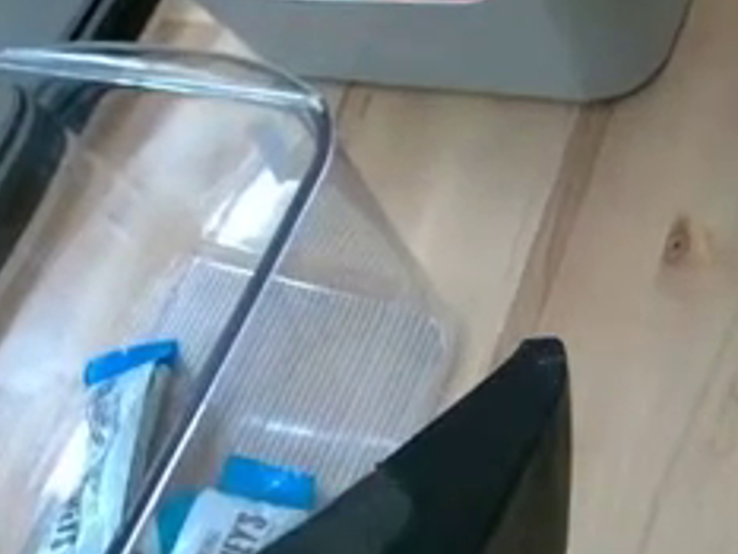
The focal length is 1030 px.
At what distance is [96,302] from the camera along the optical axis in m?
0.41

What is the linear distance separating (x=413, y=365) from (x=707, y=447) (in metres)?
0.10

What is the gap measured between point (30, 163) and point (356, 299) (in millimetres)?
187

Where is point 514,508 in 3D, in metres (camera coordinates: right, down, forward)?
(0.010, 0.016, 0.072)

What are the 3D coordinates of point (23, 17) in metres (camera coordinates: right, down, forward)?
(-0.701, -0.547, 2.307)

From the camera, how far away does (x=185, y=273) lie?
39.7 cm

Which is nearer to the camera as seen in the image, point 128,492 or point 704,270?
point 704,270

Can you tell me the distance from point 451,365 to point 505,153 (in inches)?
3.07

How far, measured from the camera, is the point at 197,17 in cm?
47.4

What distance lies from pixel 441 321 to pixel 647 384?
2.83 inches

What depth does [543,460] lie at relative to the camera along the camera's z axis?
8.2cm

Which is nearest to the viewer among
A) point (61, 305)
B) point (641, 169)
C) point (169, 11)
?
point (641, 169)

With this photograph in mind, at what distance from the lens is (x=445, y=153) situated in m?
0.36

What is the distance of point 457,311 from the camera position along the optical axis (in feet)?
1.08

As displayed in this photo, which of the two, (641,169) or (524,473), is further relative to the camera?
(641,169)

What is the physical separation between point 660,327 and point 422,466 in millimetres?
227

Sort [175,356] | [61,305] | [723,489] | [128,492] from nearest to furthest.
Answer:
[723,489] → [128,492] → [175,356] → [61,305]

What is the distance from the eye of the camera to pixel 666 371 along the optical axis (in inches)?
11.11

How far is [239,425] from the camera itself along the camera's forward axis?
13.52 inches

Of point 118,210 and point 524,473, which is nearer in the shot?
point 524,473

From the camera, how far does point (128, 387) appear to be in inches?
14.31

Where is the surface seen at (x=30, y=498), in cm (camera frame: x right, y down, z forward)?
(-10.9, 7.3, 38.2)
